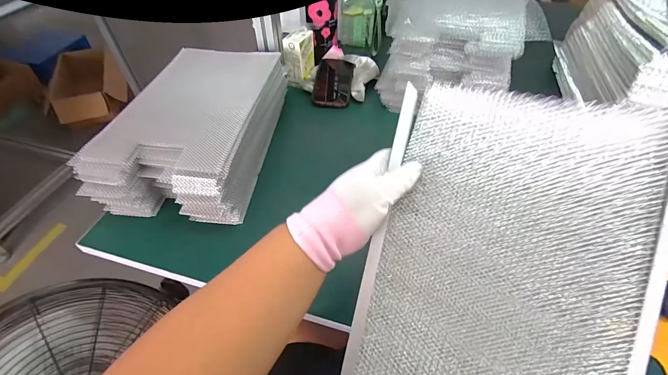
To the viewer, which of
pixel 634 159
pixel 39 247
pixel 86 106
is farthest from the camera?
pixel 86 106

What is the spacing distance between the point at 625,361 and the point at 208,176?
449 mm

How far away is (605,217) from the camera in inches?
10.33

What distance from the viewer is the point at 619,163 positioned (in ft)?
0.879

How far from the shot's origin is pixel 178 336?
0.254 metres

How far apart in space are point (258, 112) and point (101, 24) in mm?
1514

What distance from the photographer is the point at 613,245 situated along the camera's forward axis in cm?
25.6

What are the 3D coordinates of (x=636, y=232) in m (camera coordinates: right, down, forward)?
(0.237, 0.035, 0.254)

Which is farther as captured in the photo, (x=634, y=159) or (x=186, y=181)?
(x=186, y=181)

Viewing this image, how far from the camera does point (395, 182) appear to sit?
289 mm

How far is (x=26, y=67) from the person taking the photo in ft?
5.946

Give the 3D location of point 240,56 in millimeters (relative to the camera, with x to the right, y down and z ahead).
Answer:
(-191, -268, 663)

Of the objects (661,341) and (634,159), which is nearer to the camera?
(634,159)

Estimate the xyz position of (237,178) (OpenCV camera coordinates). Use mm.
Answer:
(-144, -13, 483)

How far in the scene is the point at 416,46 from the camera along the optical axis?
59.3 centimetres

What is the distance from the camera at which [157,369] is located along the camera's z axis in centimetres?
23.5

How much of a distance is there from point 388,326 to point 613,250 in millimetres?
192

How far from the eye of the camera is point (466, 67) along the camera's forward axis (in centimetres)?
58.1

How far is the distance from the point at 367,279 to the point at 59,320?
25.57 inches

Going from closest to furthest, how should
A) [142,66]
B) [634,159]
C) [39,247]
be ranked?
[634,159] → [39,247] → [142,66]

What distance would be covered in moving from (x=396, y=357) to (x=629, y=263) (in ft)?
0.655

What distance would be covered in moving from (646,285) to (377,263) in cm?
20.4

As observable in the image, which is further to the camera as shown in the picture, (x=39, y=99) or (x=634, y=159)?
(x=39, y=99)
